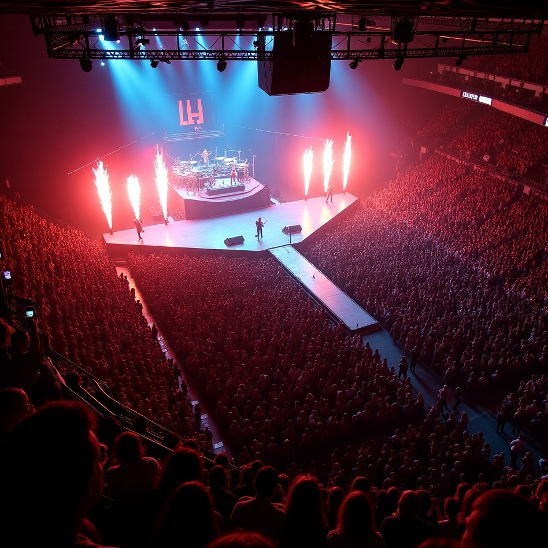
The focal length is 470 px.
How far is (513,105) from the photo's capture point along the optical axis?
21596mm

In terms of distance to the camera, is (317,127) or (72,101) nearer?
(72,101)

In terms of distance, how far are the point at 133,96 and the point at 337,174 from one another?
1310 centimetres

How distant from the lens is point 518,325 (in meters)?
13.1

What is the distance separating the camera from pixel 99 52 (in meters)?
12.2

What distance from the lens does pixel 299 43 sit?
10.4 metres

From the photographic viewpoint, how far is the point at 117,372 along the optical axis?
983 centimetres

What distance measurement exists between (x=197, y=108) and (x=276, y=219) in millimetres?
9596

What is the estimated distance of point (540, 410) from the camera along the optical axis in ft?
35.6

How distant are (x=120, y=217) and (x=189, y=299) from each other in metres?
12.6

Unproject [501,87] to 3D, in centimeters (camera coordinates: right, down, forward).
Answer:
(1196, -979, 2440)

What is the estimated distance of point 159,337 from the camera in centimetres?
1492

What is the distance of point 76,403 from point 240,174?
25981 millimetres

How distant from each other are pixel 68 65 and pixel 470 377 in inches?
910

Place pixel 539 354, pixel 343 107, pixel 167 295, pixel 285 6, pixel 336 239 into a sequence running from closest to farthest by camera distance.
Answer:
pixel 285 6
pixel 539 354
pixel 167 295
pixel 336 239
pixel 343 107

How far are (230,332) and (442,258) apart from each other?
9.57 metres

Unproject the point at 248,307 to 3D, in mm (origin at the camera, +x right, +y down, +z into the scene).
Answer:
(-809, 1051, 14698)

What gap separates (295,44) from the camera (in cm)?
1041

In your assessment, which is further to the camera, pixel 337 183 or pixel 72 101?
pixel 337 183

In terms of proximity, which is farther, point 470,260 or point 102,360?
point 470,260

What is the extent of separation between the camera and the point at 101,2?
432cm

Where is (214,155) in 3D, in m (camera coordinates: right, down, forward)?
(-3.77, -7.56, 29.82)

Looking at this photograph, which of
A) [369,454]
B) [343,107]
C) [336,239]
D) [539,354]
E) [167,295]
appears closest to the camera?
[369,454]
